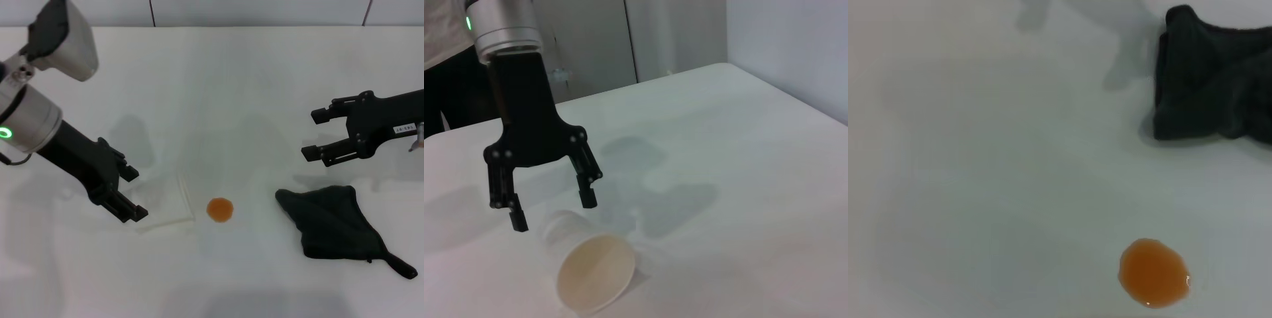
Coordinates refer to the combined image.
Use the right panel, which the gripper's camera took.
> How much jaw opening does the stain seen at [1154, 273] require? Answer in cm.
Around 3.7 centimetres, I'd say.
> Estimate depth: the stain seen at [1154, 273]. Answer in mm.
Close to 285 millimetres.
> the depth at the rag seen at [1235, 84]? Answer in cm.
Roughly 32.8 centimetres from the viewpoint.
